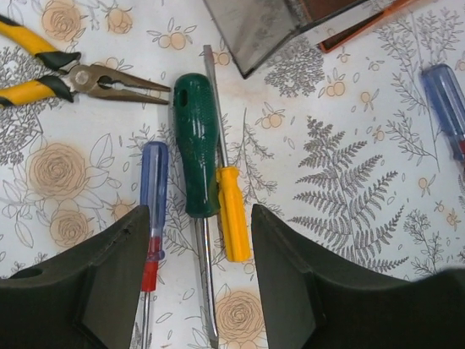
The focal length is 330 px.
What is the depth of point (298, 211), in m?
0.260
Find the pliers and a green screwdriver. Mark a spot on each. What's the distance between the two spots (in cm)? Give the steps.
Pliers: pixel (98, 81), depth: about 22.8 cm
Green screwdriver: pixel (194, 109), depth: about 22.0 cm
Difference in the image plane: about 7.0 cm
Depth difference = 22.8 - 22.0 = 0.8 cm
Distance = sqrt(difference in the image plane^2 + depth difference^2) = sqrt(7.0^2 + 0.8^2) = 7.0 cm
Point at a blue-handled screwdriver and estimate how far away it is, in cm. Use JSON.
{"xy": [155, 168], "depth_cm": 22.7}
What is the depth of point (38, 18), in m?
0.230
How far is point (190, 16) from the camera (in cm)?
24.6
